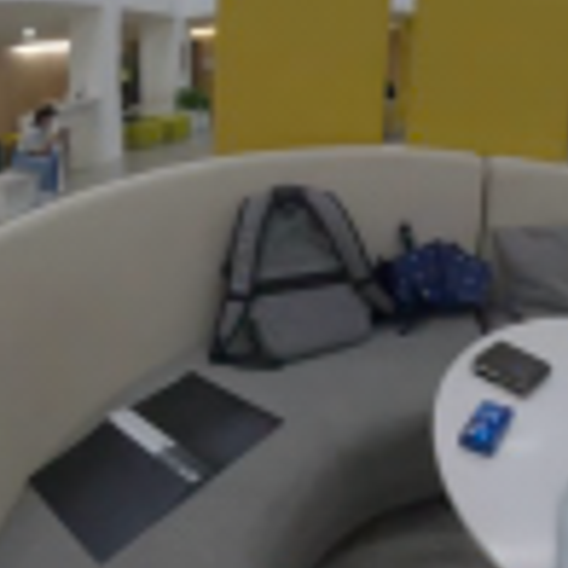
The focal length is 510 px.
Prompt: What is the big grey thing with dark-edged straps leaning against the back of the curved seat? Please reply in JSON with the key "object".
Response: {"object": "backpack"}

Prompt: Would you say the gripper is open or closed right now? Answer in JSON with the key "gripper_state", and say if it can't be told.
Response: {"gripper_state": "can't tell, no gripper is in view"}

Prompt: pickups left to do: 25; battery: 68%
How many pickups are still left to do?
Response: There are 25 pickups left to do.

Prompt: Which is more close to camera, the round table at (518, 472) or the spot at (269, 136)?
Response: The round table at (518, 472).

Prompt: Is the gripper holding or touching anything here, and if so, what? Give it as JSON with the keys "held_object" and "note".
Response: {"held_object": null, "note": "no gripper can be seen in the photo, and nothing appears to be held"}

